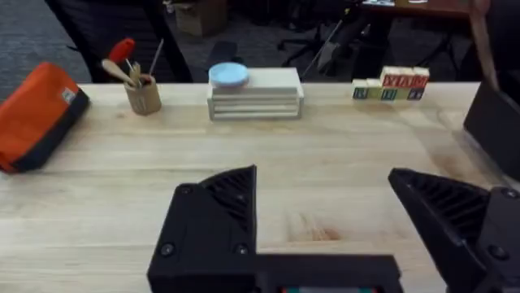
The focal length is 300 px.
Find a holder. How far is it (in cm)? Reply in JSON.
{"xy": [143, 96], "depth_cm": 57.3}
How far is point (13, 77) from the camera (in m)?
2.283
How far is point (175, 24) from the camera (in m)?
3.111
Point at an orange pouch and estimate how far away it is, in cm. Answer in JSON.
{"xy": [45, 106], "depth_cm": 51.3}
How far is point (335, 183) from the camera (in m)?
0.476
